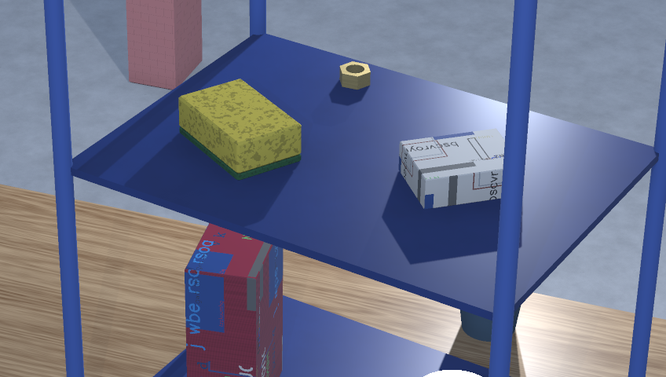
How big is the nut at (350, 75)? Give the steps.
Real span ≈ 2.7 cm
Edges: (339, 75), (370, 75)
Span in the image = 370 − 339 = 31 px
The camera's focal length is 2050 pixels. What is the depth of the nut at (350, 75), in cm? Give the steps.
Depth = focal length × real span ÷ span in the image = 2050 × 2.7 ÷ 31 = 178.5 cm
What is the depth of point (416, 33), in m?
4.629
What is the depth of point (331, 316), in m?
2.039
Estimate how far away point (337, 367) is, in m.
1.964
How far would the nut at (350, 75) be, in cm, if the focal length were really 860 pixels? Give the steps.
Depth = focal length × real span ÷ span in the image = 860 × 2.7 ÷ 31 = 74.9 cm
